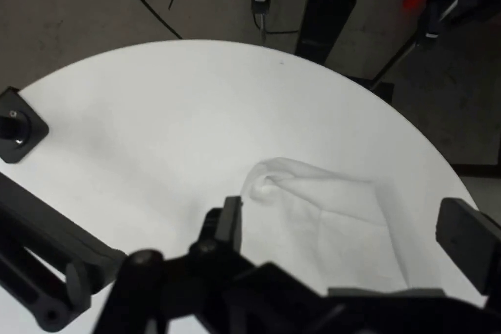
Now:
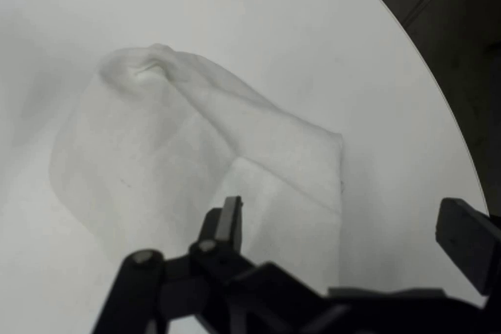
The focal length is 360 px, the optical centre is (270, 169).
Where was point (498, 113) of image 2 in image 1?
[474, 71]
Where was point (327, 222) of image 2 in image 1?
[380, 231]
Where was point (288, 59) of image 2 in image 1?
[326, 142]
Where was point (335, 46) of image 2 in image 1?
[350, 126]
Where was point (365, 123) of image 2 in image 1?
[382, 164]
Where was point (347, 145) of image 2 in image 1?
[375, 180]
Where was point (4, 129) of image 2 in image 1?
[183, 233]
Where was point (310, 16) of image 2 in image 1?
[331, 114]
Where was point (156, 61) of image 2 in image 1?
[266, 177]
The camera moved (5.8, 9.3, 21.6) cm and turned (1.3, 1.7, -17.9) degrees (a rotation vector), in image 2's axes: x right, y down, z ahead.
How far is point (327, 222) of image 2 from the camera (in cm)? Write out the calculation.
Match in image 1: (380, 231)
Lens distortion: small
Corrected for the turn = (380, 231) rotated by (-1.3, -1.7, 17.9) degrees = (344, 268)
Shift in y = 268 − 222 = 46 px
Pixels from centre = 268 − 169 = 99 px
Depth = (focal length × move down − pixels from centre × move ahead) / shift = (360 × 9.3 − 99 × 21.6) / 46 = (3348 − 2138.4) / 46 = 1209.6 / 46 = 26.3 cm
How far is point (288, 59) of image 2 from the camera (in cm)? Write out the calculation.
Match in image 1: (326, 142)
Lens distortion: small
Corrected for the turn = (326, 142) rotated by (-1.3, -1.7, 17.9) degrees = (320, 167)
Shift in y = 167 − 59 = 108 px
Pixels from centre = 167 − 169 = -2 px
Depth = (focal length × move down − pixels from centre × move ahead) / shift = (360 × 9.3 − (-2) × 21.6) / 108 = (3348 − (-43.2)) / 108 = 3391.2 / 108 = 31.4 cm
